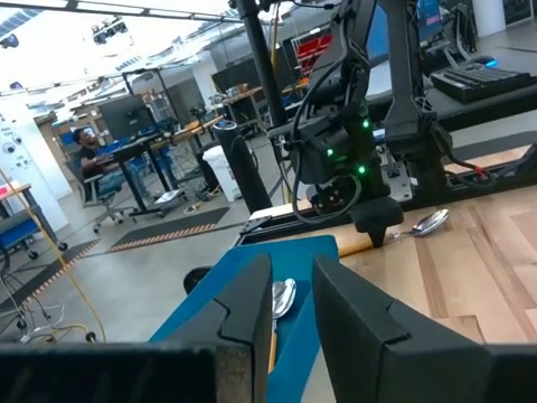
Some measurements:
tcp to the spoon seen at [282, 287] along the approach axis, how far
[cm] A rough figure will do.
Approximately 34 cm.
Gripper-frame vertical error to the spoon seen at [282, 287] in cm? A rough figure will do.
23 cm down.
